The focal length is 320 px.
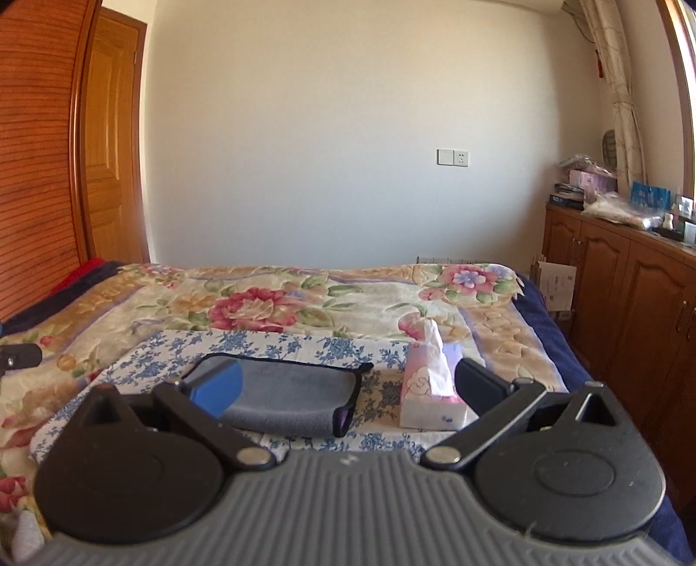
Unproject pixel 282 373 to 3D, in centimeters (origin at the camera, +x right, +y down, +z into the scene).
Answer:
(-11.1, 14.1, 50.2)

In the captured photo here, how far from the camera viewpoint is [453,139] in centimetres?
147.1

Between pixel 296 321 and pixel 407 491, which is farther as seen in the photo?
pixel 296 321

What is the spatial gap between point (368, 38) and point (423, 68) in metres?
0.332

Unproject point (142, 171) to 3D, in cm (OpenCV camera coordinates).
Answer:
(-132.6, -73.0, 164.2)

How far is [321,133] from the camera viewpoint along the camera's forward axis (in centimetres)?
152.8

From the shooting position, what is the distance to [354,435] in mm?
376

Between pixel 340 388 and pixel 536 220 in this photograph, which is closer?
pixel 340 388

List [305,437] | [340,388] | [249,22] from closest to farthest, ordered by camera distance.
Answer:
[305,437], [340,388], [249,22]

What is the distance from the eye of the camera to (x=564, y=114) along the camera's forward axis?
131.1 centimetres

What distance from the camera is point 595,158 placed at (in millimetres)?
1353

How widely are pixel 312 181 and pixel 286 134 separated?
29.4 cm

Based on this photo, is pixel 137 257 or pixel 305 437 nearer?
pixel 305 437

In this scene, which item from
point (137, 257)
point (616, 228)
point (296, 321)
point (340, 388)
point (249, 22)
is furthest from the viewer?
point (137, 257)

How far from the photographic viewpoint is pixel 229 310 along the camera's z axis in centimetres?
80.3

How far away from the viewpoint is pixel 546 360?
1.798ft

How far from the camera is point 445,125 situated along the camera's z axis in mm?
1450

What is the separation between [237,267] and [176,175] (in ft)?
3.554

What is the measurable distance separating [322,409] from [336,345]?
0.660 ft

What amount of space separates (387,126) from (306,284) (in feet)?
3.340

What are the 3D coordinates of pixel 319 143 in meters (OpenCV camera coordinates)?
(-0.161, -0.739, 1.548)

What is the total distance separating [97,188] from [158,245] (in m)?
0.621

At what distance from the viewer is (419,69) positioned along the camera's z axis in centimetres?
135.8
